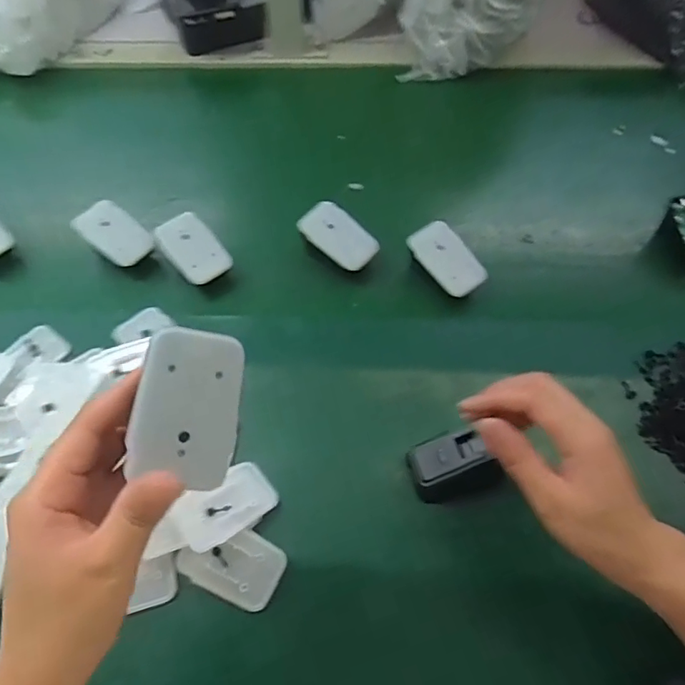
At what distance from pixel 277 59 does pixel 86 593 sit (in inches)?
26.19

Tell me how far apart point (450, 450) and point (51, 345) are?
1.124ft

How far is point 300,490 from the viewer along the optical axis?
0.449 m

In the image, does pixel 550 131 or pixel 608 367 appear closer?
pixel 608 367

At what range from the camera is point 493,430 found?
0.312m

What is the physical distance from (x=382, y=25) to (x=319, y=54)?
0.086 metres

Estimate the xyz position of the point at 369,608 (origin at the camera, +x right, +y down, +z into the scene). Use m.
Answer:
(0.021, 0.209, 0.419)

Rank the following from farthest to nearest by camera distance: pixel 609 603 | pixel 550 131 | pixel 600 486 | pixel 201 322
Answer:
pixel 550 131 → pixel 201 322 → pixel 609 603 → pixel 600 486

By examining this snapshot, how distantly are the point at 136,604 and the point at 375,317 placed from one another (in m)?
0.289

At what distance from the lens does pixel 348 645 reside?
0.412m

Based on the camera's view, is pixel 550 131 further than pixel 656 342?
Yes

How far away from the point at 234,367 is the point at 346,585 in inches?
10.48

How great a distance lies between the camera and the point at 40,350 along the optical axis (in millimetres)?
452

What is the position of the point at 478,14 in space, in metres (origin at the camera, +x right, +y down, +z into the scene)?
(0.154, -0.371, 0.602)

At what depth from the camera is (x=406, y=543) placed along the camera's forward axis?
0.427 metres

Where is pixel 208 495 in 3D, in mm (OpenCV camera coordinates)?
(-95, 109, 379)

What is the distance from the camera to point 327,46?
682 mm

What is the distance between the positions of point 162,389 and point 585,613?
0.307 m

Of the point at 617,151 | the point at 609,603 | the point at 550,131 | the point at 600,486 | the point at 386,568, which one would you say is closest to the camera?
the point at 600,486

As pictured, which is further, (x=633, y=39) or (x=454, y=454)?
(x=633, y=39)

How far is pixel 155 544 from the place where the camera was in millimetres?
363

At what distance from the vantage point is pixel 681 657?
0.303 m

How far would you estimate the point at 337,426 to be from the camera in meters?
0.458
